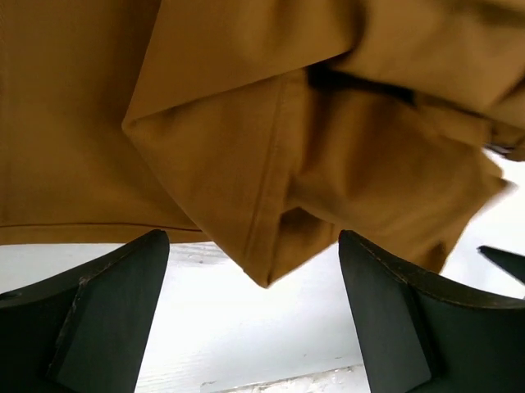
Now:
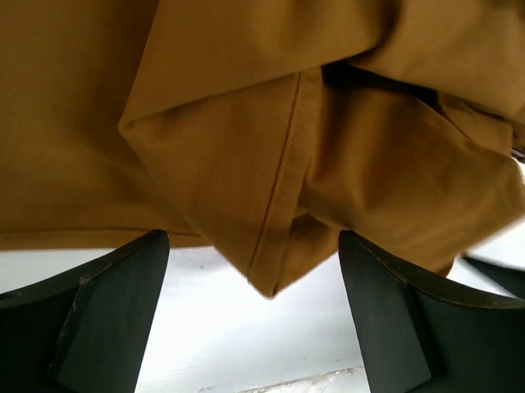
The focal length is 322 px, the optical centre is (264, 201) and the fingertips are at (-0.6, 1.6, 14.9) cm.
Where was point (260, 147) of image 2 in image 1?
[250, 143]
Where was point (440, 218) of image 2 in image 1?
[416, 206]
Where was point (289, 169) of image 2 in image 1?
[276, 163]
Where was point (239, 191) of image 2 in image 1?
[231, 183]
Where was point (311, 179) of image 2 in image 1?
[298, 173]
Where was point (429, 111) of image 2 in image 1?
[404, 108]
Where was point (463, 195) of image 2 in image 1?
[436, 184]
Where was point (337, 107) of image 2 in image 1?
[320, 106]
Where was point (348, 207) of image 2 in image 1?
[331, 196]
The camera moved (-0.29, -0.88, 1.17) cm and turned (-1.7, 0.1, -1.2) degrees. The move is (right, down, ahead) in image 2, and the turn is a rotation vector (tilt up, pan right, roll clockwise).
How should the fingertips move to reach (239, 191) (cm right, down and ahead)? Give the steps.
Same point in image 1: (231, 183)
Lens distortion: small
With the camera's turn undone = (231, 183) rotated by (1.7, -0.1, 1.2) degrees = (231, 173)
Parallax in y = 173 - 191 = -18 px
Pixels from centre = 173 - 201 = -28 px
Depth = (focal length * move down - pixels from centre * move ahead) / parallax = (322 * (-0.88) - (-28) * 1.17) / (-18) = (-283.36 - (-32.76)) / (-18) = -250.6 / (-18) = 13.9 cm
Right of the camera = (x - centre x) * depth / focal length = (239 - 264) * 13.9 / 322 = -1.1 cm
Down from the camera = (y - centre y) * depth / focal length = (191 - 201) * 13.9 / 322 = -0.4 cm
Offset = (right, down, depth) - fingertips = (-1.1, -0.4, 13.9) - (-0.6, 1.6, 14.9) = (-0.5, -2.0, -1.0) cm
Between the fingers? no
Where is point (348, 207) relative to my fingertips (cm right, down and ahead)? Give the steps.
Same point in image 1: (331, 196)
Lens distortion: small
With the camera's turn undone = (331, 196) rotated by (1.7, -0.1, 1.2) degrees = (331, 188)
Parallax in y = 188 - 207 = -19 px
Pixels from centre = 188 - 201 = -13 px
Depth = (focal length * move down - pixels from centre * move ahead) / parallax = (322 * (-0.88) - (-13) * 1.17) / (-19) = (-283.36 - (-15.21)) / (-19) = -268.15 / (-19) = 14.1 cm
Right of the camera = (x - centre x) * depth / focal length = (348 - 264) * 14.1 / 322 = 3.7 cm
Down from the camera = (y - centre y) * depth / focal length = (207 - 201) * 14.1 / 322 = 0.3 cm
Offset = (right, down, depth) - fingertips = (3.7, 0.3, 14.1) - (-0.6, 1.6, 14.9) = (4.3, -1.3, -0.8) cm
Between the fingers? maybe
